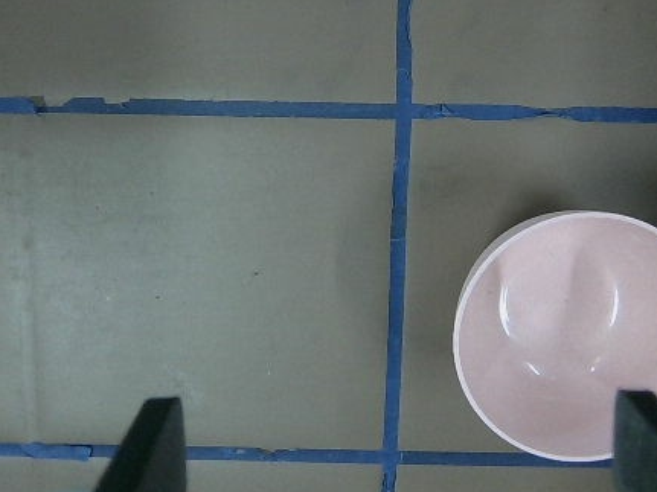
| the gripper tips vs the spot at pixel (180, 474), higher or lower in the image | Higher. |
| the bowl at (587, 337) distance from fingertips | 34.4 cm. |
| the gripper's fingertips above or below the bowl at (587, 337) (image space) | Below. |
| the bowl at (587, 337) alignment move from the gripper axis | 14.9 cm to the right, 9.0 cm down. |
